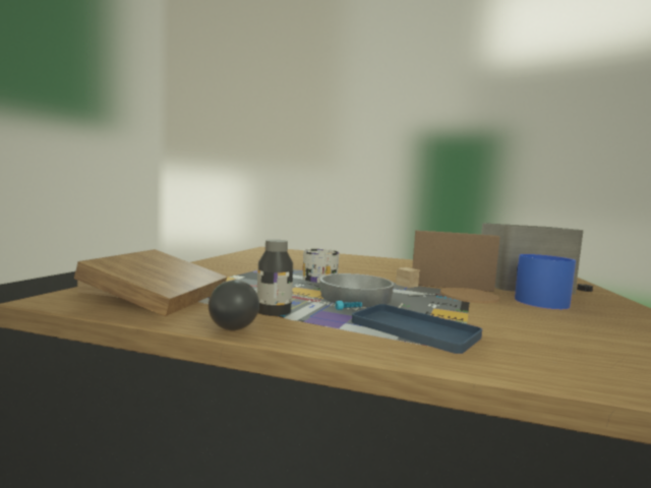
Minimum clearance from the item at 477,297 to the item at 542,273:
0.03 metres
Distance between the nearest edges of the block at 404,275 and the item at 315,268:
0.11 metres
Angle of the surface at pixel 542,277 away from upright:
0 deg
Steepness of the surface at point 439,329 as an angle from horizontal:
2 deg
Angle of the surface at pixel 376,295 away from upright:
5 deg
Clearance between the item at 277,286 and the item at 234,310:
0.03 metres
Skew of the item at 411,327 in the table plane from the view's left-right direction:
39 deg
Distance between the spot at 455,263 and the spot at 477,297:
0.10 metres
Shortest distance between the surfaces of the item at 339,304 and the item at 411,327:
0.02 metres
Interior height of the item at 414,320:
0.01 metres
